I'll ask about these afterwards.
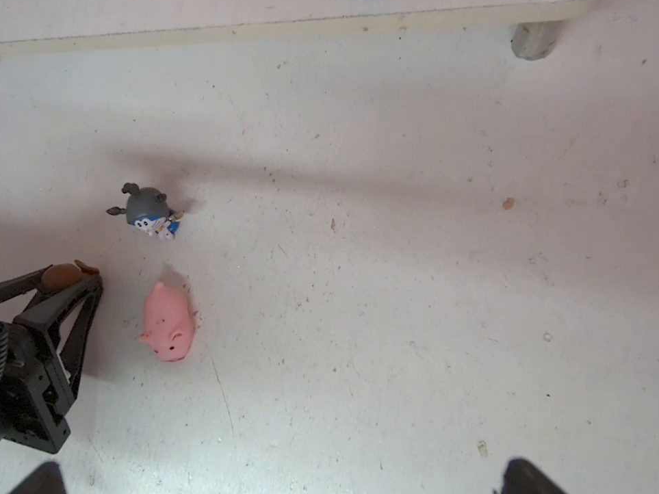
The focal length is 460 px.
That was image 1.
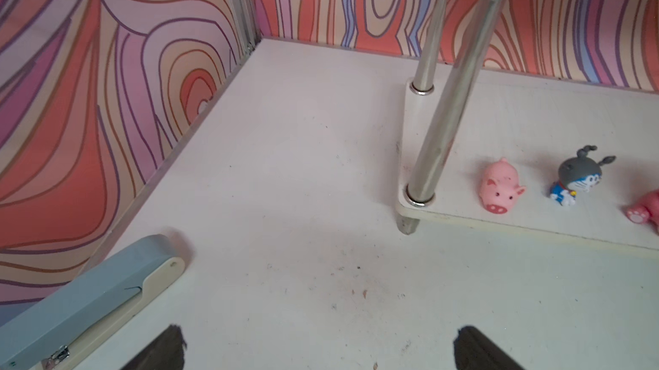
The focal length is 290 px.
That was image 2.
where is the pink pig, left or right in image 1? left
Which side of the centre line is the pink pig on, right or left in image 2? right
